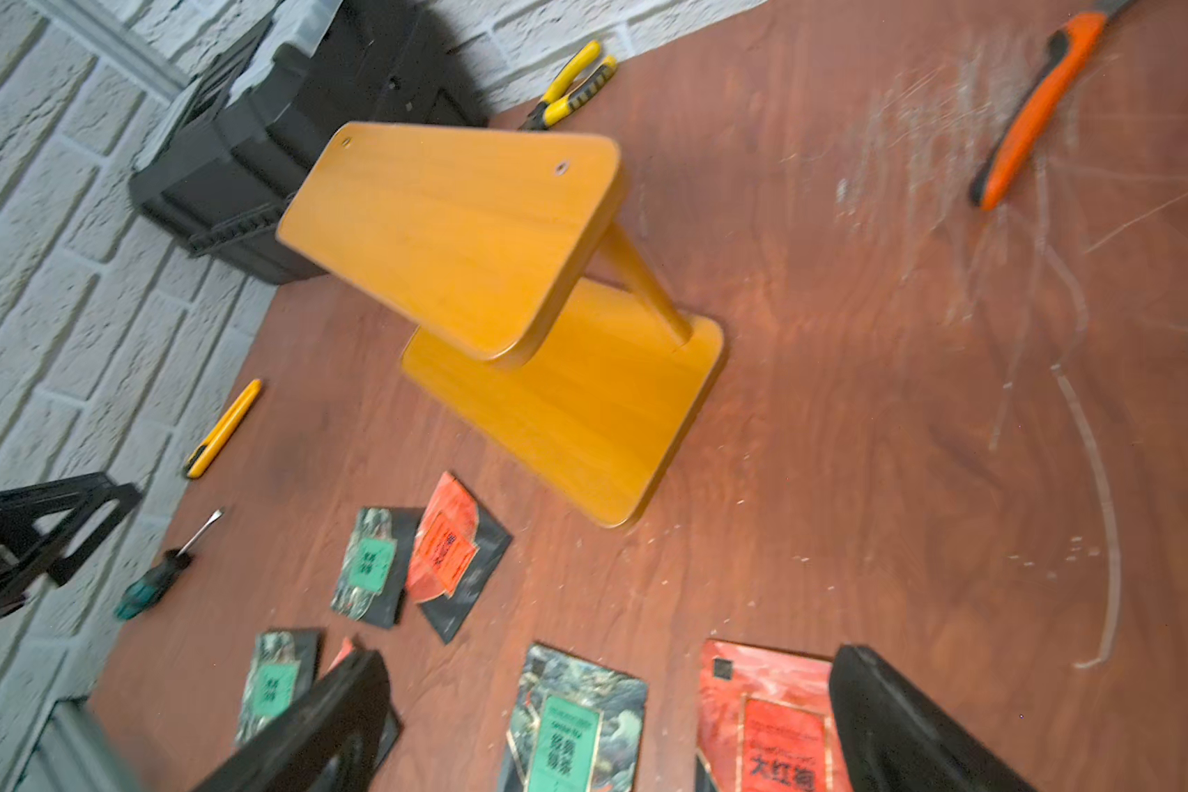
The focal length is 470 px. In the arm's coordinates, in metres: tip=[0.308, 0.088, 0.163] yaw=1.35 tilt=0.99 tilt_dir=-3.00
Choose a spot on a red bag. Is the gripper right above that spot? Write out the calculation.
Red bag: at (767, 754)
Going straight down, the gripper lands at: (773, 660)
Gap right in the image ~ -0.007 m
Gap up in the image ~ -0.035 m
Image right, in the arm's axes = (cos(yaw), sin(yaw)) = (cos(1.35), sin(1.35)) = (0.219, 0.976)
Image up, in the arm's axes = (-sin(yaw), cos(yaw)) = (-0.976, 0.219)
Move = gap right * image right + gap up * image up = -0.007 * (0.219, 0.976) + (-0.035) * (-0.976, 0.219) = (0.033, -0.014) m
New position = tip + move = (0.308, 0.088) + (0.033, -0.014) = (0.341, 0.074) m
Distance to move = sqrt(0.033**2 + (-0.014)**2) = 0.036 m
Lined up (within 0.02 m)? 0.036 >= 0.02, so no
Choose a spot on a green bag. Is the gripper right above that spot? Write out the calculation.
Green bag: at (572, 747)
Going straight down, the gripper lands at: (773, 660)
Gap right in the image ~ -0.111 m
Gap up in the image ~ -0.041 m
Image right, in the arm's axes = (cos(yaw), sin(yaw)) = (cos(1.35), sin(1.35)) = (0.219, 0.976)
Image up, in the arm's axes = (-sin(yaw), cos(yaw)) = (-0.976, 0.219)
Move = gap right * image right + gap up * image up = -0.111 * (0.219, 0.976) + (-0.041) * (-0.976, 0.219) = (0.016, -0.117) m
New position = tip + move = (0.308, 0.088) + (0.016, -0.117) = (0.324, -0.029) m
Distance to move = sqrt(0.016**2 + (-0.117)**2) = 0.118 m
Lined up (within 0.02 m)? 0.118 >= 0.02, so no
